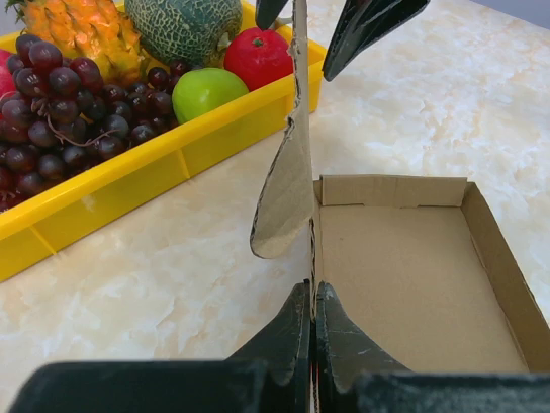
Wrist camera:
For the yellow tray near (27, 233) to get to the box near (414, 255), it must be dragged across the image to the right.
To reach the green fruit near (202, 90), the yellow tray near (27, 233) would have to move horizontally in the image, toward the right.
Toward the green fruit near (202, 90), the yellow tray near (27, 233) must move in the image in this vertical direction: up.
